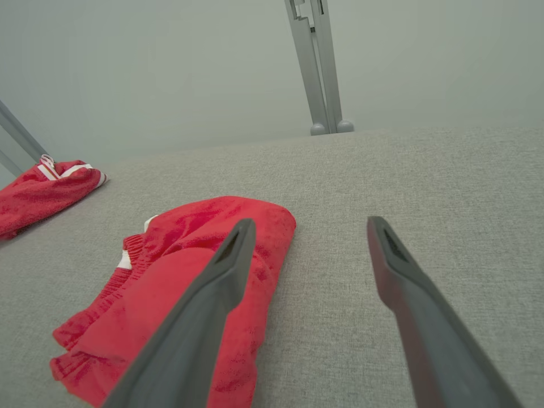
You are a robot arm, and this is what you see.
The z-distance from the camera to pixel x=518, y=310 is 6.2 inches.
Measured from the camera, pixel x=46, y=390 is 9.0 inches away.
The actual distance between pixel x=75, y=226 and pixel x=46, y=390 is close to 8.4 inches.
Comparing how far pixel x=75, y=226 and pixel x=2, y=335 are from the camera, the nearer is pixel x=2, y=335.
